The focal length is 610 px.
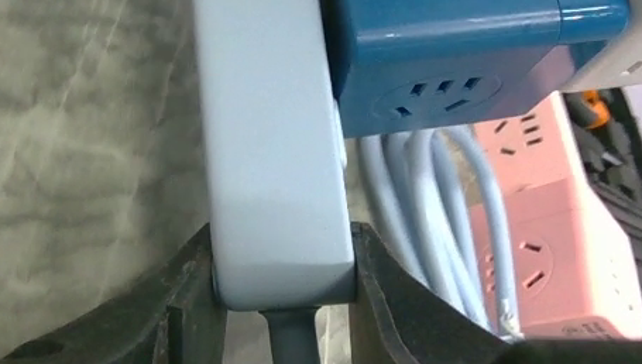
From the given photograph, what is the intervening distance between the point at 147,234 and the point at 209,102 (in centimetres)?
4.2

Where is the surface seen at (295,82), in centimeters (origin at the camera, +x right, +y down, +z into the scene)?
(-0.5, -2.0, 12.2)

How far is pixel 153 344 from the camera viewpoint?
82 mm

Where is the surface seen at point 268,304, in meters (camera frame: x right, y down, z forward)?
(-0.010, 0.023, 0.117)

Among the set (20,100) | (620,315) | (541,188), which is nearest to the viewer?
(20,100)

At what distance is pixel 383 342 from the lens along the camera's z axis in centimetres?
8.1

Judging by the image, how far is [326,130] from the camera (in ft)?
0.395

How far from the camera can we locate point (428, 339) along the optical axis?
80 mm

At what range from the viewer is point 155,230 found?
0.148 metres

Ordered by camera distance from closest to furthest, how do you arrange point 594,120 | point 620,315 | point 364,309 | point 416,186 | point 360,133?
point 364,309
point 360,133
point 416,186
point 620,315
point 594,120

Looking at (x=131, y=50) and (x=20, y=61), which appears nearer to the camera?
(x=20, y=61)

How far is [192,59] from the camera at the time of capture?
0.576ft

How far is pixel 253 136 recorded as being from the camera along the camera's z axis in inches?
4.70

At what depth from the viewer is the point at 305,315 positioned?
0.406 ft

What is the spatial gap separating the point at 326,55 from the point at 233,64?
21 millimetres

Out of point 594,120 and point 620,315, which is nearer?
point 620,315

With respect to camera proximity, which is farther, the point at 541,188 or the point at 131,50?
the point at 541,188

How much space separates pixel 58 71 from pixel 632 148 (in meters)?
0.509

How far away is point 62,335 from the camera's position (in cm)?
8.2

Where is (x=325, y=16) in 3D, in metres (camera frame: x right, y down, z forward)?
(0.001, -0.035, 0.129)

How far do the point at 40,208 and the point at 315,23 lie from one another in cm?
6.9

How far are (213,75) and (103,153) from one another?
3.9 cm
